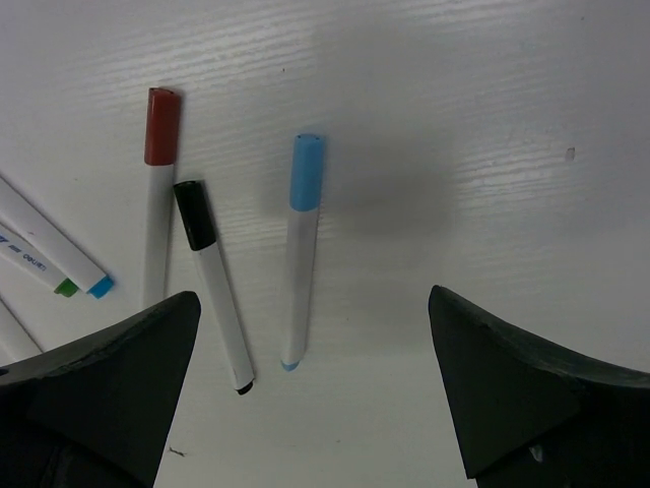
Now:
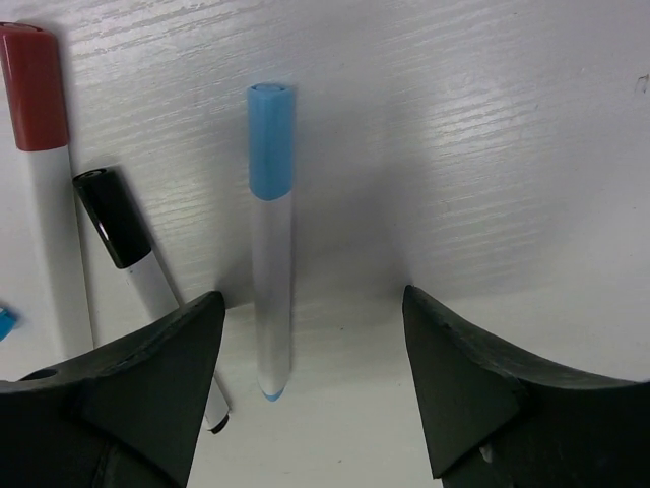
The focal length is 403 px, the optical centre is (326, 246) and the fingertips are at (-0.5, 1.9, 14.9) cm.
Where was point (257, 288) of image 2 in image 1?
[284, 277]
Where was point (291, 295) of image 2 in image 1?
[311, 286]
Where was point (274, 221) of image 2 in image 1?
[303, 226]
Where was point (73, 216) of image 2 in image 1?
[168, 210]
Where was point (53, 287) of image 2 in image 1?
[144, 260]
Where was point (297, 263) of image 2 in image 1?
[318, 261]
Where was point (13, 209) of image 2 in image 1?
[131, 203]
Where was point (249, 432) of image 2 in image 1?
[267, 399]
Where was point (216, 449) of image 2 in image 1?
[240, 412]
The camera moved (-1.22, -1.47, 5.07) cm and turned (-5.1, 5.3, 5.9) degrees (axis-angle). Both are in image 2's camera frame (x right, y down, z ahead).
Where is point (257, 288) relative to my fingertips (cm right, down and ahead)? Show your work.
In image 1: (284, 277)
Lens distortion: small
Without the rotation = (284, 277) rotated by (5.1, -5.3, -5.9) degrees = (248, 247)
Disparity in y = 247 − 288 = -41 px
Pixels from centre = 247 − 246 = 1 px
Depth = (focal length × move down − pixels from centre × move ahead) / disparity = (403 × (-1.47) − 1 × 5.07) / (-41) = (-592.41 − 5.07) / (-41) = -597.48 / (-41) = 14.6 cm
Right of the camera = (x − centre x) × depth / focal length = (257 − 326) × 14.6 / 403 = -2.5 cm
Down from the camera = (y − centre y) × depth / focal length = (288 − 246) × 14.6 / 403 = 1.5 cm
Offset = (right, down, depth) − fingertips = (-2.5, 1.5, 14.6) − (-0.5, 1.9, 14.9) = (-2.0, -0.4, -0.3) cm
Between the fingers? yes
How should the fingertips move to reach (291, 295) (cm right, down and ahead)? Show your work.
In image 1: (311, 286)
Lens distortion: small
Without the rotation = (311, 286) rotated by (5.1, -5.3, -5.9) degrees = (276, 253)
Disparity in y = 253 − 295 = -42 px
Pixels from centre = 253 − 246 = 7 px
Depth = (focal length × move down − pixels from centre × move ahead) / disparity = (403 × (-1.47) − 7 × 5.07) / (-42) = (-592.41 − 35.49) / (-42) = -627.9 / (-42) = 14.9 cm
Right of the camera = (x − centre x) × depth / focal length = (291 − 326) × 14.9 / 403 = -1.3 cm
Down from the camera = (y − centre y) × depth / focal length = (295 − 246) × 14.9 / 403 = 1.8 cm
Offset = (right, down, depth) − fingertips = (-1.3, 1.8, 14.9) − (-0.5, 1.9, 14.9) = (-0.8, -0.1, 0.0) cm
Between the fingers? yes
